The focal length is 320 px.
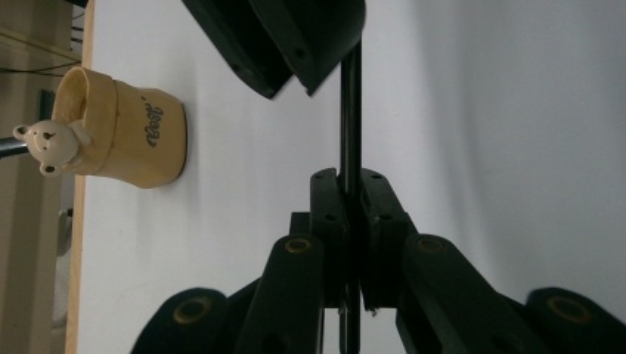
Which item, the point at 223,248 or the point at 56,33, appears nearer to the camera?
the point at 223,248

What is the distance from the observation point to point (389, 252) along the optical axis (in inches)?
2.76

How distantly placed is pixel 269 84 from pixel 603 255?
0.134 m

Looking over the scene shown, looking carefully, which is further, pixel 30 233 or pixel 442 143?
pixel 30 233

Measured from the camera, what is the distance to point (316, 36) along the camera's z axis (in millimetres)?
62

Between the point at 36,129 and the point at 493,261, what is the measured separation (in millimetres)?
260

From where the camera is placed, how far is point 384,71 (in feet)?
0.573

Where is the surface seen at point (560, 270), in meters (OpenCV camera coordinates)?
(0.096, 0.037, 0.124)

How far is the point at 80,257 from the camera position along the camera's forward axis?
424 millimetres

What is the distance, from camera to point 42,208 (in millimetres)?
1207

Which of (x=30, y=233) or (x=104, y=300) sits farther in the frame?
(x=30, y=233)

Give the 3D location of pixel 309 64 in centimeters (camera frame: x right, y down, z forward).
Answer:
(-0.1, -2.3, 6.4)

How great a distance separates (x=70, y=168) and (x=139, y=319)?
0.514 ft

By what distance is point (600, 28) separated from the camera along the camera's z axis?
4.87 inches

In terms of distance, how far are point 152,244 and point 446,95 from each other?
0.887ft

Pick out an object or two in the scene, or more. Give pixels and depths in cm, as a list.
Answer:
- thin dark rod (352, 111): 8.0 cm
- cup (121, 129): 22.8 cm

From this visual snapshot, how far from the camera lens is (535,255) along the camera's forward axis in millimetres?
129

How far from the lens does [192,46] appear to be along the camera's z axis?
0.284 m
